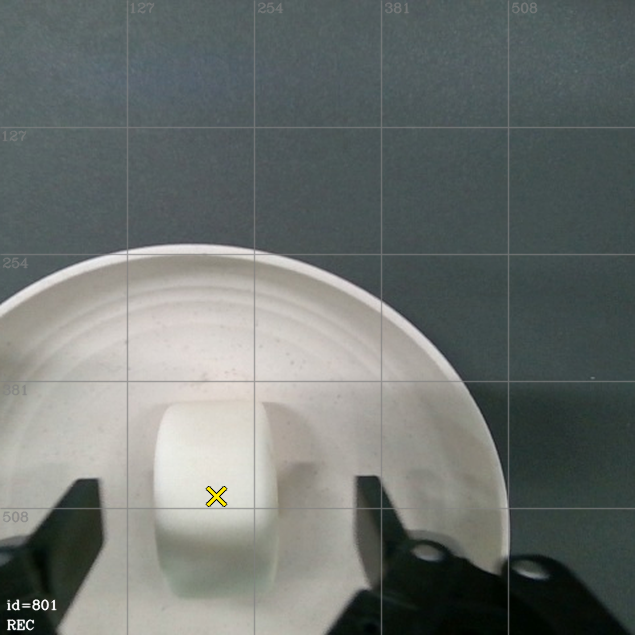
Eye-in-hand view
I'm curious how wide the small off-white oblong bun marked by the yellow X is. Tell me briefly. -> Looks like 1.4 inches.
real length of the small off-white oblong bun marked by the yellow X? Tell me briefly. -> Around 2.3 inches, longest side.
